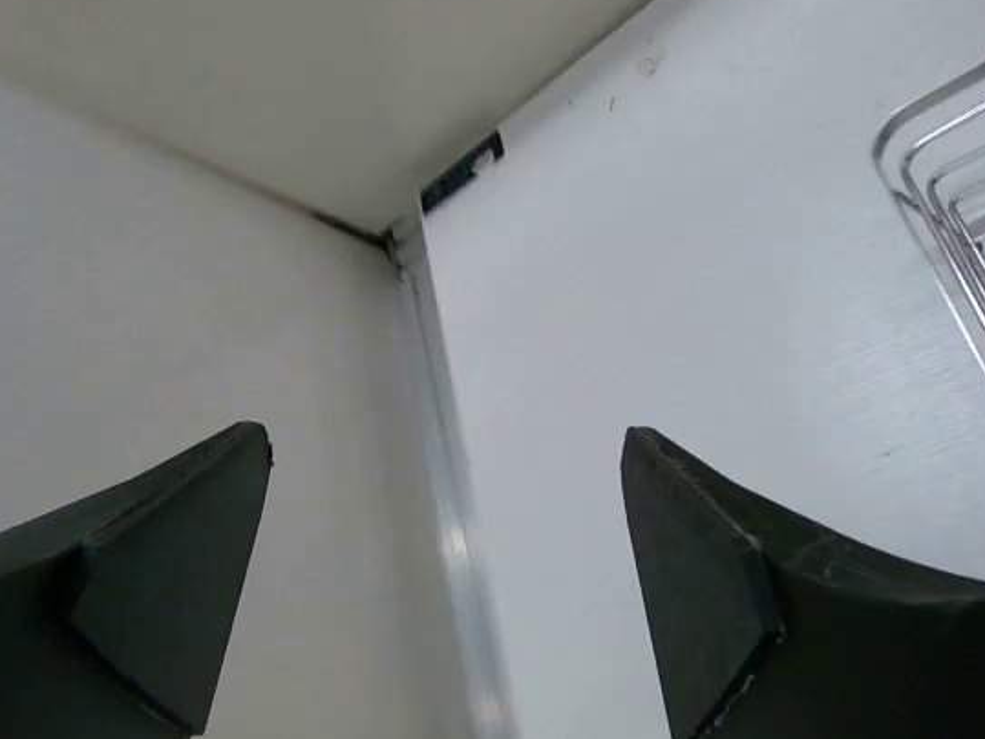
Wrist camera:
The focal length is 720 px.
Identify whether the dish rack at (969, 165) is left or right of the gripper in the image. I'm going with right.
How far is the dish rack at (969, 165) beyond where the jaws currently end, along the gripper axis? 25.2 cm more.
